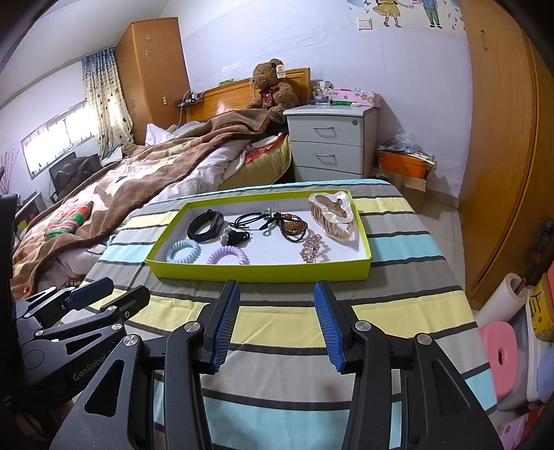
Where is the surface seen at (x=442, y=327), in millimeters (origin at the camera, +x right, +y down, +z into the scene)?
(165, 93, 147)

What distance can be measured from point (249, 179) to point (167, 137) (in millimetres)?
1144

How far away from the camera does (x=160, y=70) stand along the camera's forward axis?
1.45 m

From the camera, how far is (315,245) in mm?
255

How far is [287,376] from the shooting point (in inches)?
5.91

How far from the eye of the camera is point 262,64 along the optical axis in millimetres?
982

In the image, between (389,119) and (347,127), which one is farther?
(389,119)

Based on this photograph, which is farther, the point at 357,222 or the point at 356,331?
the point at 357,222

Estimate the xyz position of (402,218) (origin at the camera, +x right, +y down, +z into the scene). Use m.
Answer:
(0.195, -0.022, 0.286)

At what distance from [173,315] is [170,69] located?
2.43m

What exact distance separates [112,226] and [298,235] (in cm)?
57.8

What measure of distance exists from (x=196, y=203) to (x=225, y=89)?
5.490ft

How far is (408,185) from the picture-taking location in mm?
954

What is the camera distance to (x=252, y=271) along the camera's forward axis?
0.726ft

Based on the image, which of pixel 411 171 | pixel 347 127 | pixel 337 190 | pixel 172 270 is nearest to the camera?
pixel 172 270

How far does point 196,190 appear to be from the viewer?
2.238 ft

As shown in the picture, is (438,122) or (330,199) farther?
(438,122)

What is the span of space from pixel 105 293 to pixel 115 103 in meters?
2.84

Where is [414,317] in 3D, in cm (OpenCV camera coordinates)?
(13.7, 8.3, 16.6)

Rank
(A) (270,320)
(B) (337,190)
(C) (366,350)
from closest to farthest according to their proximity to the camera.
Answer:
(C) (366,350)
(A) (270,320)
(B) (337,190)

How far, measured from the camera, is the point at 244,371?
0.516ft

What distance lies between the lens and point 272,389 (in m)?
0.14

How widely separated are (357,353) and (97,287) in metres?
0.21
